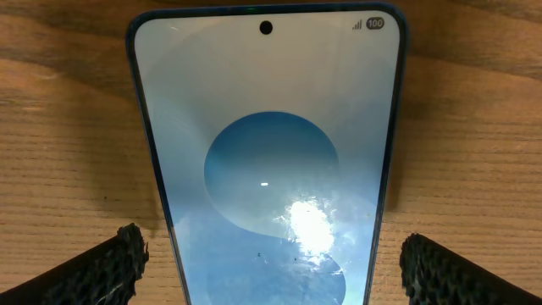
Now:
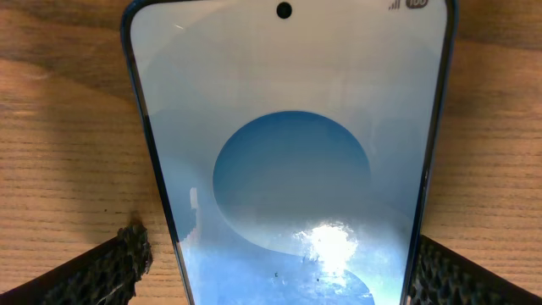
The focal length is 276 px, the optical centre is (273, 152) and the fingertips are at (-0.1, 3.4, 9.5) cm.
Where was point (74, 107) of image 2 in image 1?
[79, 104]
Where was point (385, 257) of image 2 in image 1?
[353, 239]
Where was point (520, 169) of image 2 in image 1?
[466, 165]
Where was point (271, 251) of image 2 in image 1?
[254, 233]
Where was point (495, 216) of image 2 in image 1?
[447, 204]
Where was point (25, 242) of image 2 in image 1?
[29, 227]
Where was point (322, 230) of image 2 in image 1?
[298, 215]
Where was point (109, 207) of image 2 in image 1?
[109, 195]
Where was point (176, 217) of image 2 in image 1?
[170, 204]
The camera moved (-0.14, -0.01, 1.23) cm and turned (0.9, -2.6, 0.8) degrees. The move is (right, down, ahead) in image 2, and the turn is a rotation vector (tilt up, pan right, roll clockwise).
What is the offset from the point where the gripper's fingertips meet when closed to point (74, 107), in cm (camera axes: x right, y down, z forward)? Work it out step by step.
Same point in image 1: (79, 104)
Lens distortion: small
With the camera's turn undone = (79, 104) rotated by (-0.9, 2.6, -0.8) degrees = (97, 112)
Disparity in x = 97 − 74 = 23 px
Pixels from centre = 97 − 273 = -176 px
Depth = (focal length × move right − pixels from centre × move ahead) ÷ disparity = (276 × (-0.14) − (-176) × 1.23) ÷ 23 = (-38.64 − (-216.48)) ÷ 23 = 177.84 ÷ 23 = 7.7 cm
Right of the camera = (x − centre x) × depth ÷ focal length = (74 − 273) × 7.7 ÷ 276 = -5.6 cm
Down from the camera = (y − centre y) × depth ÷ focal length = (107 − 152) × 7.7 ÷ 276 = -1.3 cm
From the fingertips = (right, down, depth) − fingertips = (-5.6, -1.3, 7.7) − (-0.1, 3.4, 9.5) = (-5.5, -4.7, -1.8) cm
Between the fingers? no
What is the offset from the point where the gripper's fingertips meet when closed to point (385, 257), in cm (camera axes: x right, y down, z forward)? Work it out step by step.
Same point in image 1: (353, 239)
Lens distortion: small
With the camera's turn undone = (353, 239) rotated by (-0.9, 2.6, -0.8) degrees = (368, 244)
Disparity in x = 368 − 385 = -17 px
Pixels from centre = 368 − 273 = 95 px
Depth = (focal length × move right − pixels from centre × move ahead) ÷ disparity = (276 × (-0.14) − 95 × 1.23) ÷ (-17) = (-38.64 − 116.85) ÷ (-17) = -155.49 ÷ (-17) = 9.1 cm
Right of the camera = (x − centre x) × depth ÷ focal length = (385 − 273) × 9.1 ÷ 276 = 3.7 cm
Down from the camera = (y − centre y) × depth ÷ focal length = (257 − 152) × 9.1 ÷ 276 = 3.5 cm
From the fingertips = (right, down, depth) − fingertips = (3.7, 3.5, 9.1) − (-0.1, 3.4, 9.5) = (3.8, 0.1, -0.4) cm
Between the fingers? maybe
